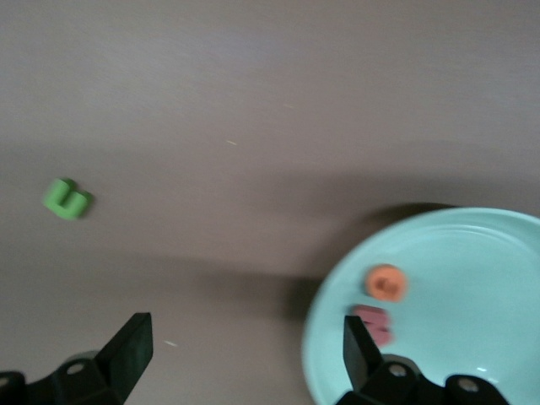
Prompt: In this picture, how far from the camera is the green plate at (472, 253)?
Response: ~21.8 cm

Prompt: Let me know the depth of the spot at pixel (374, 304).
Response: ~23.0 cm

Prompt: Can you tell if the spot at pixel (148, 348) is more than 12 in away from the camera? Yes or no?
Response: no

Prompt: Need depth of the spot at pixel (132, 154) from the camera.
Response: ~22.3 cm

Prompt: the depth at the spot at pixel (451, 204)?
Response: ~21.8 cm

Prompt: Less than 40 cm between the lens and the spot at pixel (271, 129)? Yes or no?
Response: yes

